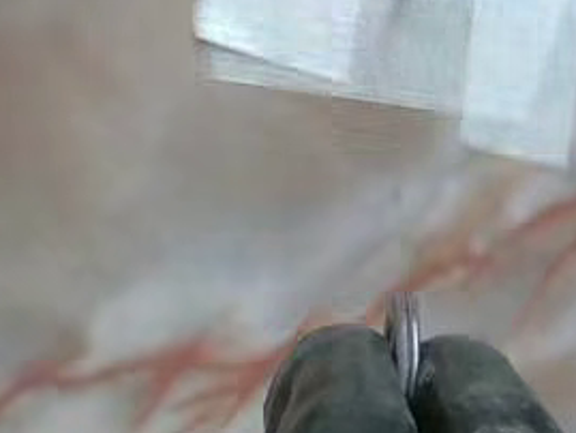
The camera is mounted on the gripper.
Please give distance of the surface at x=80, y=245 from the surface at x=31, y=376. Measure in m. About 0.027 metres.
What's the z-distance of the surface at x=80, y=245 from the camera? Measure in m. About 0.164 metres.
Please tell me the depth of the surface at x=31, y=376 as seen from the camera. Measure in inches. About 6.5 inches.
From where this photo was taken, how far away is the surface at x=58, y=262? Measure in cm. About 16.3 centimetres.
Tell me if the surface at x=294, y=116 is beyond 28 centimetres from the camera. No.
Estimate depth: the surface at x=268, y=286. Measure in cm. About 18.4 centimetres.
